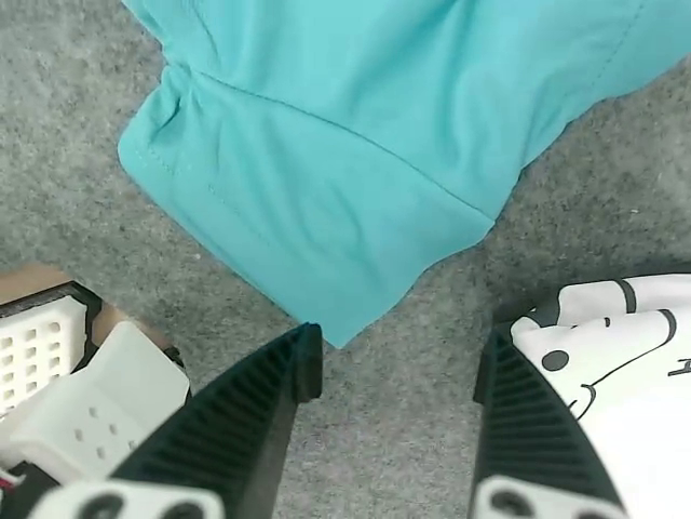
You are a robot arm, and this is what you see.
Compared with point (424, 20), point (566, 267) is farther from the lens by 4.7 cm.
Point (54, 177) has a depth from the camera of 20.2 cm.
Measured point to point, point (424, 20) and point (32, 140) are 16.4 cm apart.
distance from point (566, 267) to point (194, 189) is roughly 17.8 cm
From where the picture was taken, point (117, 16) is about 18.5 cm away.
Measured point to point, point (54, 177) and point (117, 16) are 7.0 cm apart.
